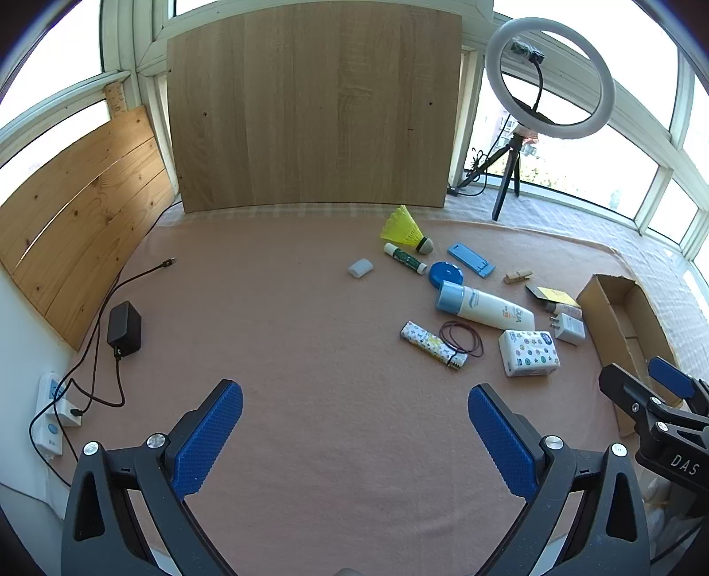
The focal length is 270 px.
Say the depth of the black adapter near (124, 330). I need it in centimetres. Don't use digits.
Twenty-six centimetres.
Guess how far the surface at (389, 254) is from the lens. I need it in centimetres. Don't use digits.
Forty centimetres.
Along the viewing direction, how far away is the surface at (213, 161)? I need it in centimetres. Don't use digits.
Forty-three centimetres.
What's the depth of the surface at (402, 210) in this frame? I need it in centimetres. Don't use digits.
Thirty-nine centimetres.
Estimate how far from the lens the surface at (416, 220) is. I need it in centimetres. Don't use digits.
Forty-seven centimetres.
